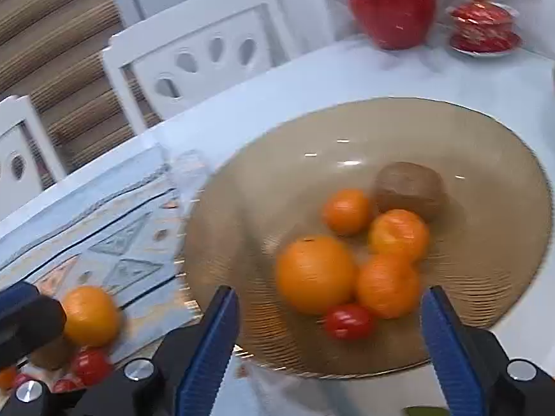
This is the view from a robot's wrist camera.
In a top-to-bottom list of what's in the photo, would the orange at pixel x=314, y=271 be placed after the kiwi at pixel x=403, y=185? yes
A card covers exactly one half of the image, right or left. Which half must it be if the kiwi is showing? left
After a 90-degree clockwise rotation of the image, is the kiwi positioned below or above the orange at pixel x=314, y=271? below
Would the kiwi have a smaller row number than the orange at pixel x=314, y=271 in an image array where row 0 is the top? yes
